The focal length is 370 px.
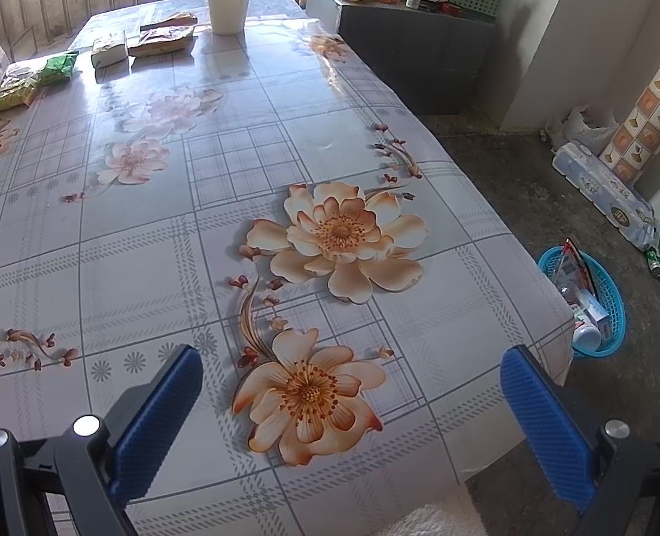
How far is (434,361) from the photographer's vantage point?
22.5cm

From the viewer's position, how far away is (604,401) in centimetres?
69.0

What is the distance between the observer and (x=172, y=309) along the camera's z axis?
22.5cm

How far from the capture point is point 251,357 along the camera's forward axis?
215mm

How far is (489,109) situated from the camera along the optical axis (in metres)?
1.250

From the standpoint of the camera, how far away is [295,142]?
0.329 metres

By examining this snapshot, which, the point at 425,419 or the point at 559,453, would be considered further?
the point at 425,419

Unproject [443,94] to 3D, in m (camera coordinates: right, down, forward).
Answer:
(0.393, -0.607, 1.139)

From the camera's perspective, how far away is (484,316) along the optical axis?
0.808ft

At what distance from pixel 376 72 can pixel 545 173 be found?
712mm

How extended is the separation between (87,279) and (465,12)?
4.064 ft

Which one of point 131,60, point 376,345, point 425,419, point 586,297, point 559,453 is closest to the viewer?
point 559,453

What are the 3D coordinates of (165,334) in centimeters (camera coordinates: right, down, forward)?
(-10.5, 4.3, 21.5)

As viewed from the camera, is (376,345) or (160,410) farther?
(376,345)

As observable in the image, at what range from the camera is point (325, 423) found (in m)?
0.198

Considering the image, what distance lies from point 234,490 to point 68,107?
0.446 meters

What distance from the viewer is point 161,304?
0.740 feet

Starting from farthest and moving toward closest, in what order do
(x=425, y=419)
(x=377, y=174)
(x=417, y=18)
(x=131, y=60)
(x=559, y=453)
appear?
(x=417, y=18) > (x=131, y=60) > (x=377, y=174) > (x=425, y=419) > (x=559, y=453)

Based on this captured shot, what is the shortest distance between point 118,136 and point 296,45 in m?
0.289

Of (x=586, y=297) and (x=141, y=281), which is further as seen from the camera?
(x=586, y=297)

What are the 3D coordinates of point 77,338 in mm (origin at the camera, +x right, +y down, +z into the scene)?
(-170, 49, 201)

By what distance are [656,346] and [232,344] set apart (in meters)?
1.239

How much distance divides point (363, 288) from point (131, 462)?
7.86 inches
